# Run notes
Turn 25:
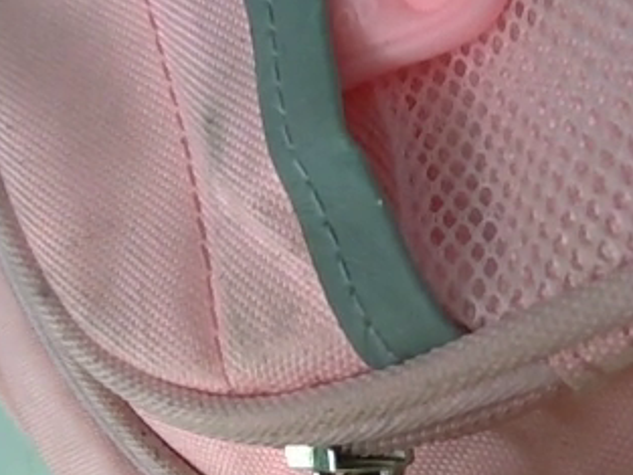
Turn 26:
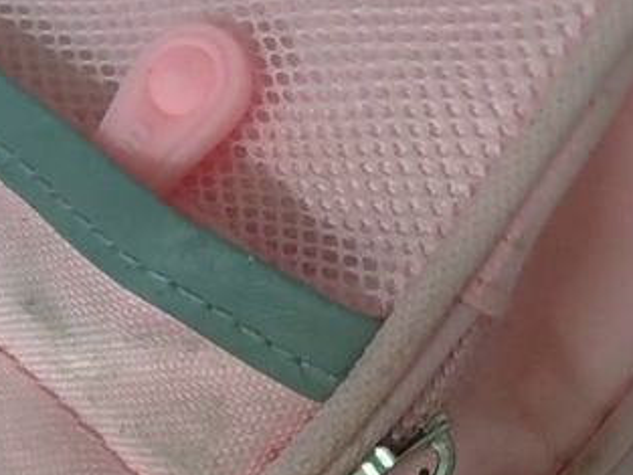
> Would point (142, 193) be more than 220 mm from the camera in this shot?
no
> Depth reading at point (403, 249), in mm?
Looking through the camera, point (403, 249) is about 81 mm away.
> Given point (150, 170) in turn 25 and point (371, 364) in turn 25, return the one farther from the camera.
Checking point (150, 170) in turn 25 against point (371, 364) in turn 25, the farther from the camera turns out to be point (150, 170) in turn 25.
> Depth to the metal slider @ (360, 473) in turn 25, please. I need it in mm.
Along the camera's viewing axis, the metal slider @ (360, 473) in turn 25 is 87 mm out.
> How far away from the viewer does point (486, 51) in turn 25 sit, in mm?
Point (486, 51) in turn 25 lies at roughly 80 mm from the camera.
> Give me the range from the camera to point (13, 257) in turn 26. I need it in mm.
From where the picture was taken, point (13, 257) in turn 26 is about 95 mm away.
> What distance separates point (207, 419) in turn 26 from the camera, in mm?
Point (207, 419) in turn 26 lies at roughly 86 mm from the camera.
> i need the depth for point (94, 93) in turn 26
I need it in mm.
The range from the camera to point (94, 93) in turn 26 is 96 mm.
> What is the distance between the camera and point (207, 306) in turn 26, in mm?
Point (207, 306) in turn 26 lies at roughly 84 mm from the camera.
